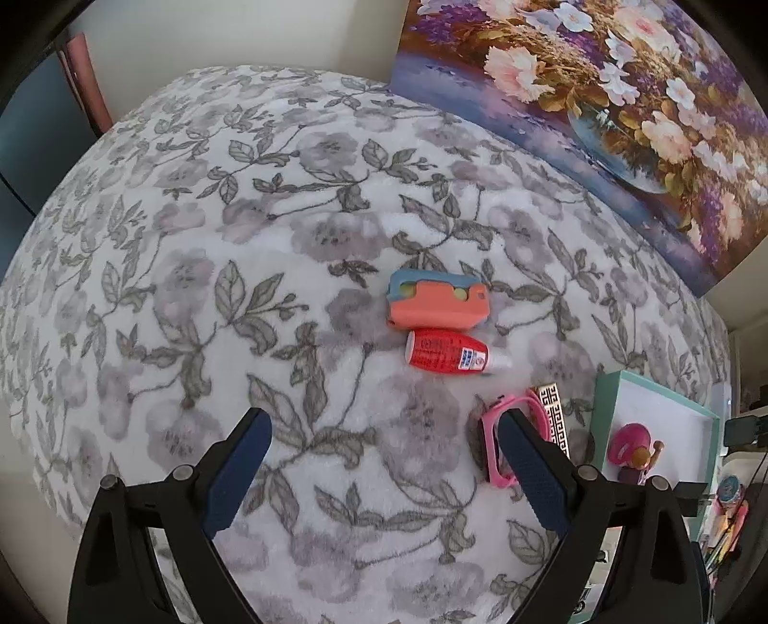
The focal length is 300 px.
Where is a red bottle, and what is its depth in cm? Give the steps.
Position in the image: (447, 358)
Opposite edges: (457, 374), (459, 333)
Apparent size = √((459 − 457)² + (374 − 333)²) = 41 px
Physical size ≈ 2.7 cm
Depth = focal length × physical size / apparent size = 300 × 2.7 / 41 = 19.8 cm
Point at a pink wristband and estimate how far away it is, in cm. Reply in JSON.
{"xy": [490, 447], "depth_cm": 17.1}
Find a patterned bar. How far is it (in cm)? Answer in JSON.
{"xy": [555, 418], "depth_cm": 18.1}
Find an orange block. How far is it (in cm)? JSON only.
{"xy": [439, 305], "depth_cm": 19.1}
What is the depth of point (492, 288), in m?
0.223
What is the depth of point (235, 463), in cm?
7.8
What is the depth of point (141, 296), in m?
0.190
